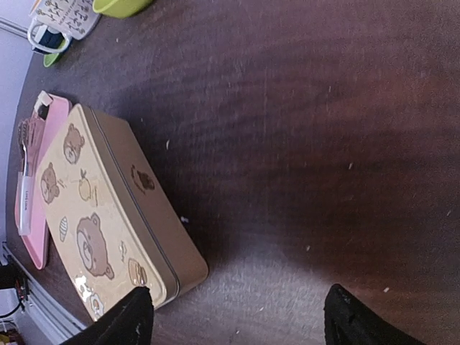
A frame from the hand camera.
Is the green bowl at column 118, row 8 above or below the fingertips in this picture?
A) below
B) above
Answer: B) above
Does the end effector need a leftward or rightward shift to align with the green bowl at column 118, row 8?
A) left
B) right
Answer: A) left
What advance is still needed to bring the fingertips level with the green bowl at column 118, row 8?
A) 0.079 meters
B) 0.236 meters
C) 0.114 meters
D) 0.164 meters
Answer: B) 0.236 meters
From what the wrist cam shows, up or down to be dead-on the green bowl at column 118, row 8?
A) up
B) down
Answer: A) up
